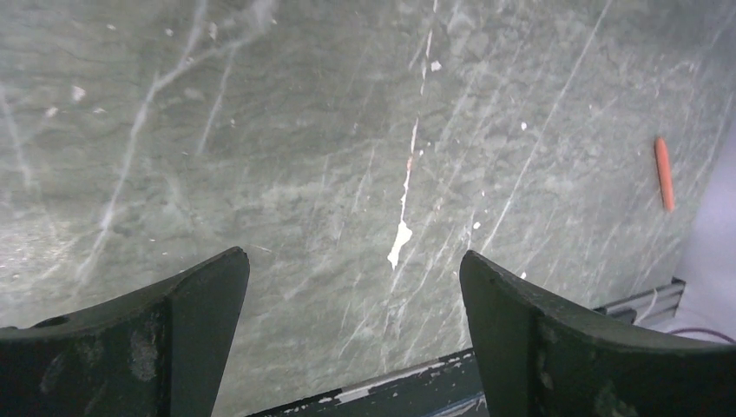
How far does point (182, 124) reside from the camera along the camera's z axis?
19.1 centimetres

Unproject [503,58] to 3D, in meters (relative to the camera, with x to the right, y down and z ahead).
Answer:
(0.106, -0.118, 0.289)

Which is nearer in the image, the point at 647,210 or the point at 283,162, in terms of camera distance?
the point at 283,162

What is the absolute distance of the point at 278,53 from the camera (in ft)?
0.670

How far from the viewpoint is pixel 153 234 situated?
0.199 metres

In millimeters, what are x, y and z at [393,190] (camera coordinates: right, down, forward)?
(19, -15, 272)

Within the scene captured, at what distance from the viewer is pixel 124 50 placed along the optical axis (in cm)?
17.0

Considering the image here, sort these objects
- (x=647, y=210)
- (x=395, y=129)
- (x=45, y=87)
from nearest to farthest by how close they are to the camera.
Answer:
(x=45, y=87)
(x=395, y=129)
(x=647, y=210)

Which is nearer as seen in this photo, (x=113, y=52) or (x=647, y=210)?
(x=113, y=52)

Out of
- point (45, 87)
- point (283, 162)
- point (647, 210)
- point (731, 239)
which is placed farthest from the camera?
point (731, 239)

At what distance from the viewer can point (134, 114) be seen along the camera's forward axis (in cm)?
17.9

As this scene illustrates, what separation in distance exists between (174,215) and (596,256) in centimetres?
47.3

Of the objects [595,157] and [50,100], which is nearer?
[50,100]

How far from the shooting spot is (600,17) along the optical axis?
0.333 meters

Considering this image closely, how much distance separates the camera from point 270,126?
0.214 m

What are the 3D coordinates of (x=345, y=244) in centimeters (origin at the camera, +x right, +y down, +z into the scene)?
(-1.5, 2.4, 26.5)

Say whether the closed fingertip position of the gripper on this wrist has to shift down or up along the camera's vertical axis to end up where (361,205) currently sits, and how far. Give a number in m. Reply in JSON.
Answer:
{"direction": "up", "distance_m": 0.021}

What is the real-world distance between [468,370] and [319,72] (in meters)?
0.330

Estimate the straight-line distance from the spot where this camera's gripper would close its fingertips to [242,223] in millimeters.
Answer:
100

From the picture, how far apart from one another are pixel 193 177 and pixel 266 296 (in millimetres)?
90

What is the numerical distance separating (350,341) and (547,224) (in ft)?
0.777

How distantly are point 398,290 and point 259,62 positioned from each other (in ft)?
0.645

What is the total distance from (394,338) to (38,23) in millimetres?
295

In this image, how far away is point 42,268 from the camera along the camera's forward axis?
0.179m

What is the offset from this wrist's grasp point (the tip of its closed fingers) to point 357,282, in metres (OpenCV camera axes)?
(-0.001, 0.036, 0.131)

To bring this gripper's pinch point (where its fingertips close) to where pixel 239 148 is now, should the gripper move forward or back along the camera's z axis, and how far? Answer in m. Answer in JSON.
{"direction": "forward", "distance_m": 0.059}

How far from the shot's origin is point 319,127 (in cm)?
22.9
